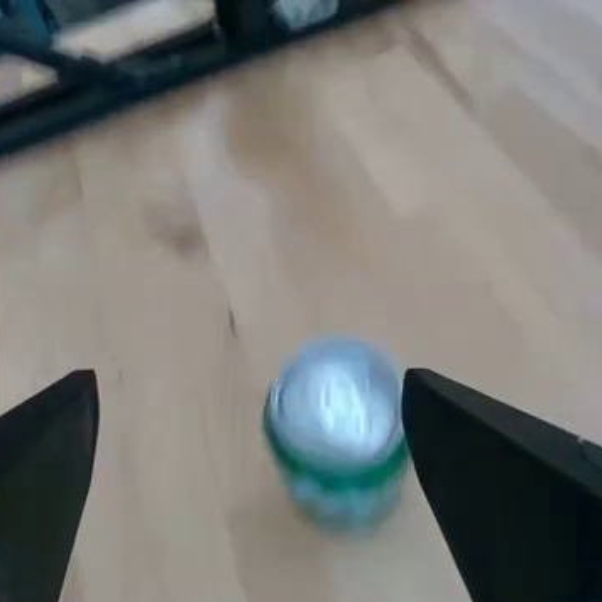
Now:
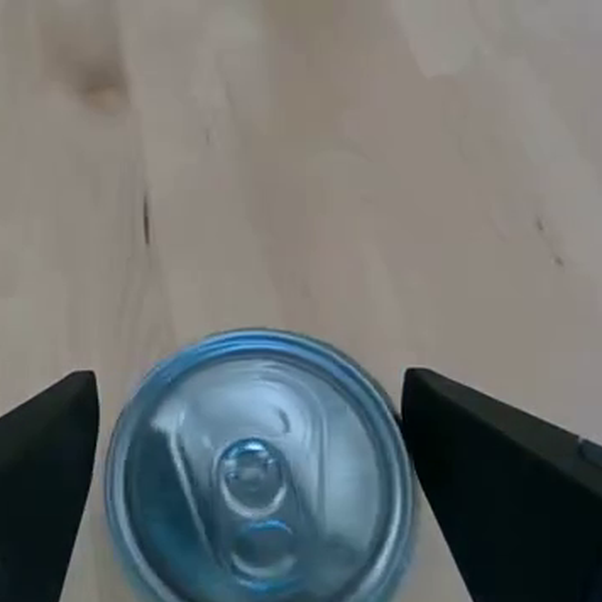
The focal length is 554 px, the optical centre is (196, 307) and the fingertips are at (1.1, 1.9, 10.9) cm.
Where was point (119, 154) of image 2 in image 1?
[207, 284]
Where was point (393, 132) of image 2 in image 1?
[384, 250]
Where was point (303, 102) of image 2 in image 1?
[324, 239]
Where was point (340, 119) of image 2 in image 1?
[349, 246]
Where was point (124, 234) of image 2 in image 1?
[218, 333]
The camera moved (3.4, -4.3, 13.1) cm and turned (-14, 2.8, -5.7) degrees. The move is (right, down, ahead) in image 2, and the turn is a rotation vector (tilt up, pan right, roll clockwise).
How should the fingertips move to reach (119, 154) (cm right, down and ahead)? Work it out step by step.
Same point in image 1: (207, 284)
Lens distortion: small
With the camera's turn undone = (207, 284) rotated by (14, -2.8, 5.7) degrees = (189, 144)
Shift in x = 189 - 119 = 70 px
Pixels from centre = 189 - 196 = -7 px
Depth = (focal length * move right - pixels from centre * move ahead) / shift = (554 * 3.4 - (-7) * 13.1) / 70 = (1883.6 - (-91.7)) / 70 = 1975.3 / 70 = 28.2 cm
Right of the camera = (x - centre x) * depth / focal length = (119 - 196) * 28.2 / 554 = -3.9 cm
Down from the camera = (y - centre y) * depth / focal length = (154 - 307) * 28.2 / 554 = -7.8 cm
Offset = (right, down, depth) - fingertips = (-3.9, -7.8, 28.2) - (1.1, 1.9, 10.9) = (-5.0, -9.7, 17.3) cm
Is that point where the fingertips would close? no
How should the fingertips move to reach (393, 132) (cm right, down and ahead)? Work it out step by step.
Same point in image 1: (384, 250)
Lens distortion: small
With the camera's turn undone = (384, 250) rotated by (14, -2.8, 5.7) degrees = (375, 128)
Shift in x = 375 - 393 = -18 px
Pixels from centre = 375 - 196 = 179 px
Depth = (focal length * move right - pixels from centre * move ahead) / shift = (554 * 3.4 - 179 * 13.1) / (-18) = (1883.6 - 2344.9) / (-18) = -461.3 / (-18) = 25.6 cm
Right of the camera = (x - centre x) * depth / focal length = (393 - 196) * 25.6 / 554 = 9.1 cm
Down from the camera = (y - centre y) * depth / focal length = (132 - 307) * 25.6 / 554 = -8.1 cm
Offset = (right, down, depth) - fingertips = (9.1, -8.1, 25.6) - (1.1, 1.9, 10.9) = (8.0, -10.0, 14.7) cm
Is that point where the fingertips would close? no
